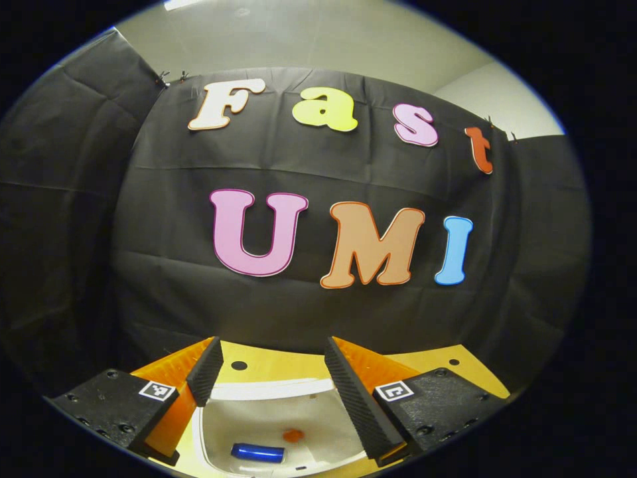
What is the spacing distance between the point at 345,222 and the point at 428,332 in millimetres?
630

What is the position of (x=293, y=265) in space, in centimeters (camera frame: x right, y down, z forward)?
(-7.2, 8.8, 61.0)

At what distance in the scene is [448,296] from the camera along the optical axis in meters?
0.676

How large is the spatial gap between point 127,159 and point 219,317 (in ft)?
2.512

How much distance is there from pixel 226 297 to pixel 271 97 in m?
0.809

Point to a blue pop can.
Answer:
(257, 453)

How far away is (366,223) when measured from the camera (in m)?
0.603

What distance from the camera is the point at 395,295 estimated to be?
658 mm

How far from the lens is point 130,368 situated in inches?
18.95

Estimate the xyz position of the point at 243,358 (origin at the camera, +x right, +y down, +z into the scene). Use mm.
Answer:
(-227, 456, 563)

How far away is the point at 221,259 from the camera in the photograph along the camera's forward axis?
59.1cm

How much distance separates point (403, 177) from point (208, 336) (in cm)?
92.7

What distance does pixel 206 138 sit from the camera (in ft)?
1.797

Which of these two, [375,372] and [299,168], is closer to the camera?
[375,372]

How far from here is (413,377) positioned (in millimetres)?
77

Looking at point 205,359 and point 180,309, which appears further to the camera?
point 180,309

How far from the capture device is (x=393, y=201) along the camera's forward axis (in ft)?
2.022
